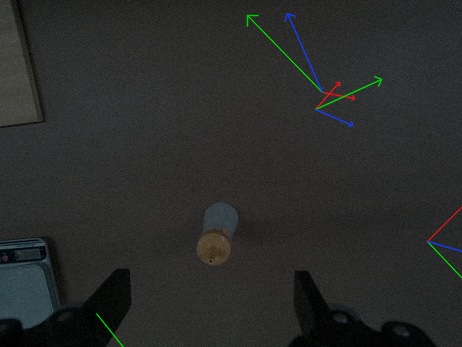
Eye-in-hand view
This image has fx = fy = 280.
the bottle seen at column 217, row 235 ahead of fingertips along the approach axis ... 255 mm
